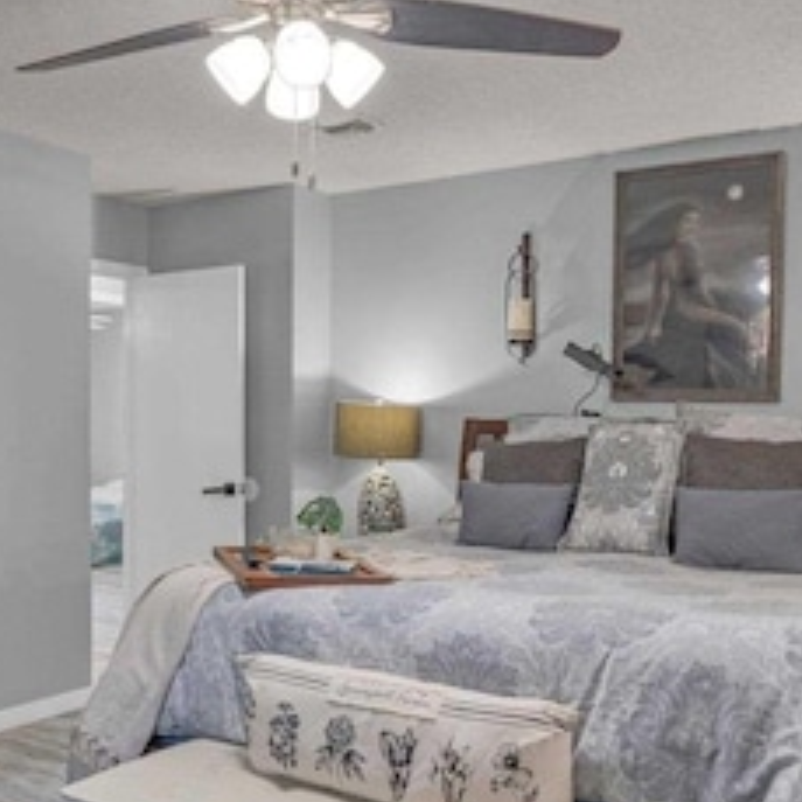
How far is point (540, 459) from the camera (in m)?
3.949
